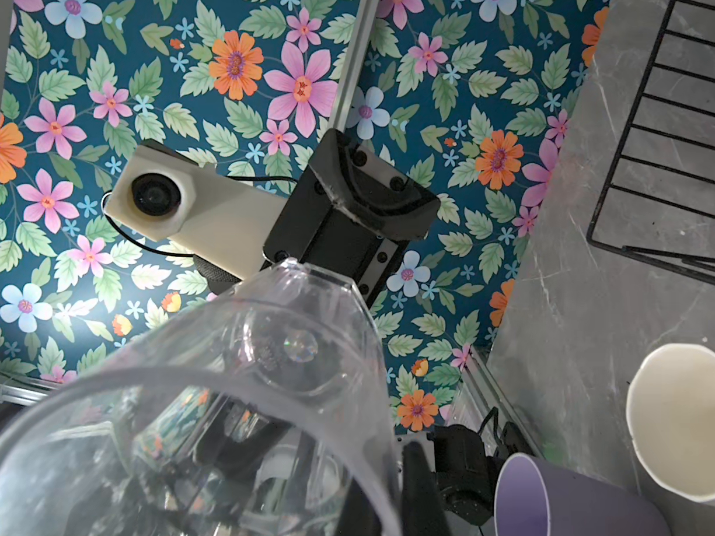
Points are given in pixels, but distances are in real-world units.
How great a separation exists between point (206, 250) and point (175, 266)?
597 millimetres

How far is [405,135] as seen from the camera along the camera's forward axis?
2.350ft

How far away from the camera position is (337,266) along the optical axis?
224 millimetres

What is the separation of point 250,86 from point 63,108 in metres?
0.320

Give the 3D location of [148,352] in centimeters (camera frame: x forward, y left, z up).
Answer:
(8.0, 4.0, -1.5)

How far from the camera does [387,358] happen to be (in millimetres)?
827

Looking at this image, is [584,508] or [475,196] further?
[475,196]

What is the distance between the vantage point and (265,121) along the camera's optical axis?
0.708m

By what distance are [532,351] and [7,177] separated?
3.066ft

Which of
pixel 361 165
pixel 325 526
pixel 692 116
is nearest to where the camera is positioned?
pixel 325 526

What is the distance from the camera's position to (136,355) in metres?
0.080

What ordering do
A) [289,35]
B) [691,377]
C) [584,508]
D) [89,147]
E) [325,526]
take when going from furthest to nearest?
1. [89,147]
2. [289,35]
3. [584,508]
4. [691,377]
5. [325,526]

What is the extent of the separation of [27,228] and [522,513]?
2.910 feet

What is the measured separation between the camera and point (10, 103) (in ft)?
2.295

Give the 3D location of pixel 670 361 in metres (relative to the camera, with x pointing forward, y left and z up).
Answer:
(0.251, -0.209, -0.058)

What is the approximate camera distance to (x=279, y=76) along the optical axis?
689 millimetres

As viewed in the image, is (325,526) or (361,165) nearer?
(325,526)

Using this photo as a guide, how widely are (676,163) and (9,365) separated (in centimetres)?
113.0

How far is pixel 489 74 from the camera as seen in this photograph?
68.9 cm

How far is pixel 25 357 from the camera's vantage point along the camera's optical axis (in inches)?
32.09

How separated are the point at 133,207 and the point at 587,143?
61.5cm

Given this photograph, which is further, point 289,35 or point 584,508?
point 289,35

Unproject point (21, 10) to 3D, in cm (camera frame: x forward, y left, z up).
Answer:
(65.9, 54.6, 39.7)
